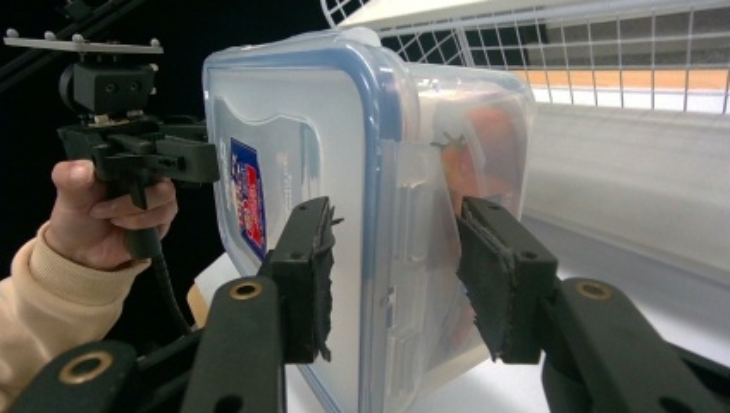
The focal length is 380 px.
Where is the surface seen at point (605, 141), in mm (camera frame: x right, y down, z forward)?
(232, -62, 358)

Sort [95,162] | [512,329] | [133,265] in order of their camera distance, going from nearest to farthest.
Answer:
[512,329] < [95,162] < [133,265]

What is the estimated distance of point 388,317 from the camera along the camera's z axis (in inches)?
3.65

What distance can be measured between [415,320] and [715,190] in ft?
1.024

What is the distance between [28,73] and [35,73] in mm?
18

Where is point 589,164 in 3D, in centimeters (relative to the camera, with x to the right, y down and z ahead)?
(21.2, -3.9, 35.0)

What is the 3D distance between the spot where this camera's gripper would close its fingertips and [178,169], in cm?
17.4

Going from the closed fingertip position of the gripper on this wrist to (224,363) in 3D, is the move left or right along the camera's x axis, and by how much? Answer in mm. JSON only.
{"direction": "left", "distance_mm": 27}

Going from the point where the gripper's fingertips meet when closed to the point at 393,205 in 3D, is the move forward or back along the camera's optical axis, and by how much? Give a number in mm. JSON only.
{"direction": "back", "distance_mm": 27}

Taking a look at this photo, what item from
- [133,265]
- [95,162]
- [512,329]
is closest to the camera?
[512,329]

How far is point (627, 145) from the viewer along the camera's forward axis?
0.343 metres

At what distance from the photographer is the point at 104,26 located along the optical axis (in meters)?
0.916

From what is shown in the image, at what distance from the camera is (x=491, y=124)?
100mm

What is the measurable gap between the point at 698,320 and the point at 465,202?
0.815ft

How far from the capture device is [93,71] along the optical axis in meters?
0.255

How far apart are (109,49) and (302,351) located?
297mm

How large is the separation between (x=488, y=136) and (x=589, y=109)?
1.227 ft

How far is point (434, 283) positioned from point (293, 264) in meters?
0.044

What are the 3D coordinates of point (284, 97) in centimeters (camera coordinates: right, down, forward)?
(-3.0, -4.1, 14.1)

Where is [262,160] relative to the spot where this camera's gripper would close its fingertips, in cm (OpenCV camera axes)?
(-5.8, -2.9, 7.0)

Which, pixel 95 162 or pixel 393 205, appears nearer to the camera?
pixel 393 205

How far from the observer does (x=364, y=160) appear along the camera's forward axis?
8.7cm

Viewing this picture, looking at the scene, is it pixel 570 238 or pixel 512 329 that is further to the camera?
pixel 570 238

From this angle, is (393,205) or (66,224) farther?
(66,224)

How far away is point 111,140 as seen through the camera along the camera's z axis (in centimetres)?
25.8

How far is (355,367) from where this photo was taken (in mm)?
99

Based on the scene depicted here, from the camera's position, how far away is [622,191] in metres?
0.313
